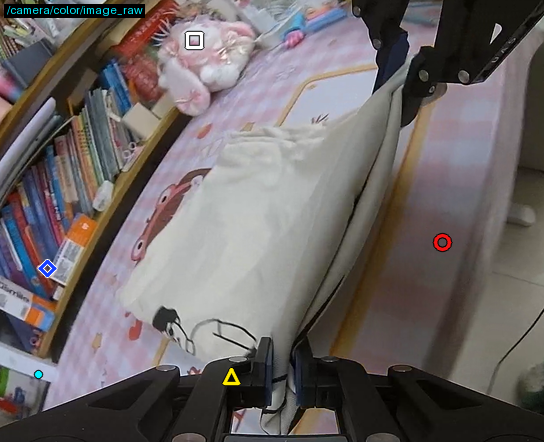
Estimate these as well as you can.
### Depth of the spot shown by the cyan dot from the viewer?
approx. 51.9 cm

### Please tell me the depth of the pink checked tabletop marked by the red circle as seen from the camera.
approx. 22.0 cm

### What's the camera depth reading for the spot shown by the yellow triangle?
approx. 9.4 cm

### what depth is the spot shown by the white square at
approx. 58.7 cm

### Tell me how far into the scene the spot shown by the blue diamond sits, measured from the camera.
approx. 59.6 cm

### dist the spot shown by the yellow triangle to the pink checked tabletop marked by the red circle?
approx. 18.8 cm

